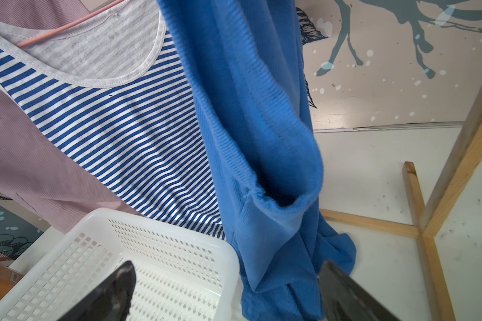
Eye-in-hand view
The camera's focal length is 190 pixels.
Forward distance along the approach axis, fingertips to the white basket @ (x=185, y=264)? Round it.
15 cm
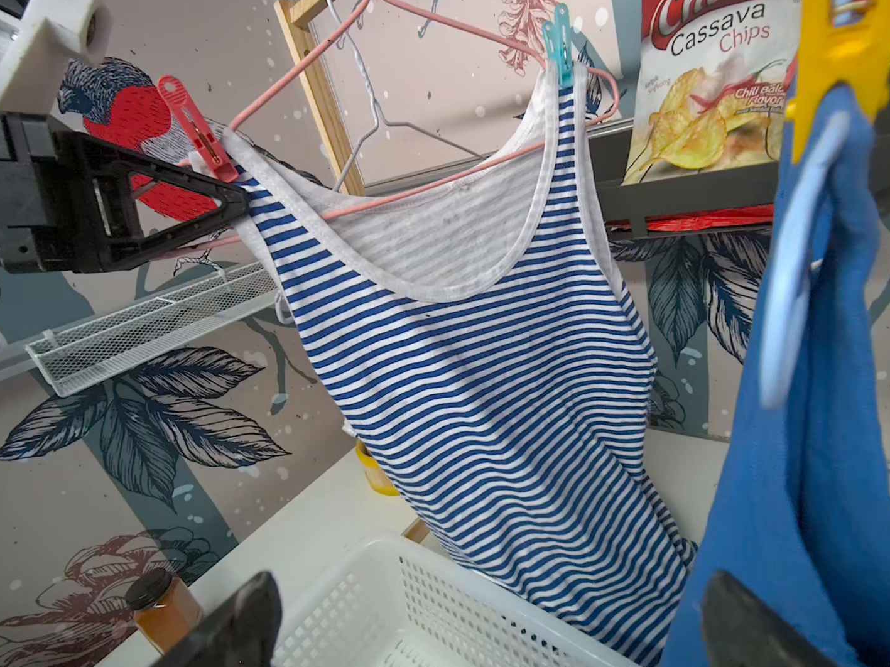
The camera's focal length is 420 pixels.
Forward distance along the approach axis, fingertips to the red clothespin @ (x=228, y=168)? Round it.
23 cm
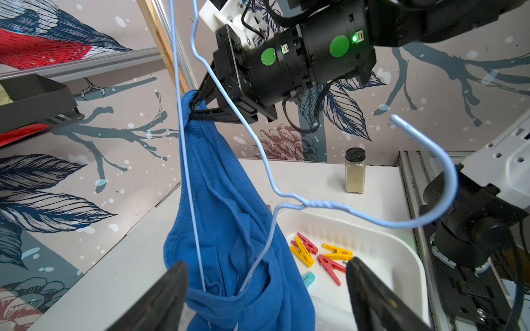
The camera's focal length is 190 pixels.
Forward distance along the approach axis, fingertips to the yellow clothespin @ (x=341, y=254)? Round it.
18 cm
